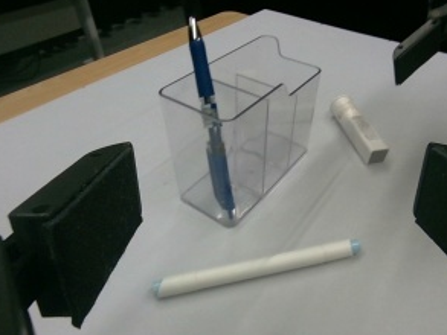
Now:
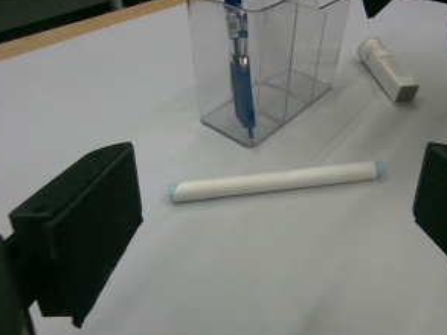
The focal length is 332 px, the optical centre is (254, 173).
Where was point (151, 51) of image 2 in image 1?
[128, 115]
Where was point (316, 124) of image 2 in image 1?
[293, 194]
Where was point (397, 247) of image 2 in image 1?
[375, 333]
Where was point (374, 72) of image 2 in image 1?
[347, 131]
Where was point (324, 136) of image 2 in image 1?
[301, 208]
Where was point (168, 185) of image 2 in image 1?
[152, 280]
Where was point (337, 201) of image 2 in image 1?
[317, 284]
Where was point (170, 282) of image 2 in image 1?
out of view
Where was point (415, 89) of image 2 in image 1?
[386, 152]
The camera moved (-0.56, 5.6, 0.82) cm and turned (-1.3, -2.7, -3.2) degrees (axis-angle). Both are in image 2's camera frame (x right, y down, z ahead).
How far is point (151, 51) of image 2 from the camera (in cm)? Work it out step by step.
Same point in image 1: (128, 115)
Lens distortion: small
Corrected for the turn = (128, 115) rotated by (1.3, 2.7, 3.2) degrees = (149, 102)
Shift in y = 102 − 51 = 51 px
Pixels from centre = 102 − 173 = -71 px
Depth = (focal length × move down − pixels from centre × move ahead) ÷ shift = (332 × 5.6 − (-71) × 0.82) ÷ 51 = (1859.2 − (-58.22)) ÷ 51 = 1917.42 ÷ 51 = 37.6 cm
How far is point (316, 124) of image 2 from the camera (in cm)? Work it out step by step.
Same point in image 1: (293, 194)
Lens distortion: small
Corrected for the turn = (293, 194) rotated by (1.3, 2.7, 3.2) degrees = (308, 189)
Shift in y = 189 − 124 = 65 px
Pixels from centre = 189 − 173 = 16 px
Depth = (focal length × move down − pixels from centre × move ahead) ÷ shift = (332 × 5.6 − 16 × 0.82) ÷ 65 = (1859.2 − 13.12) ÷ 65 = 1846.08 ÷ 65 = 28.4 cm
